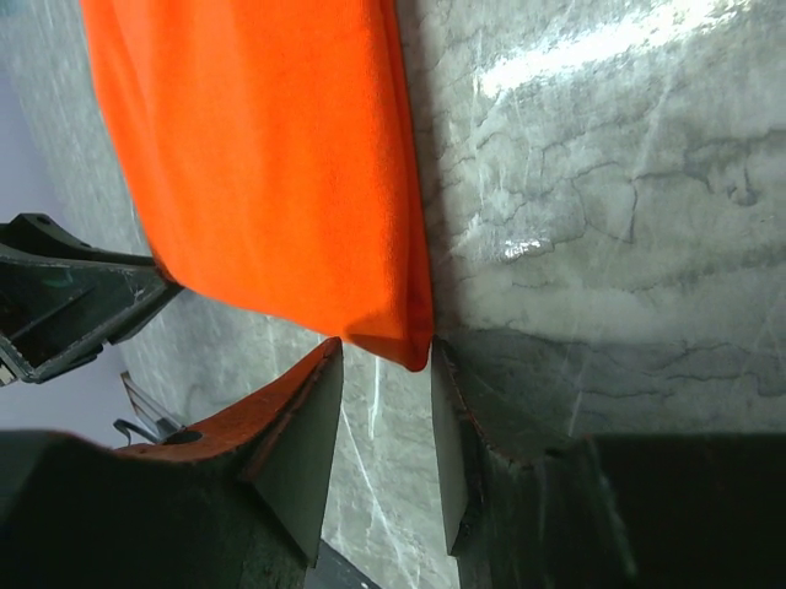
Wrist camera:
estimated depth of the orange cloth at (258, 115) (inches)	5.7
required lateral move for the orange cloth at (258, 115)	left
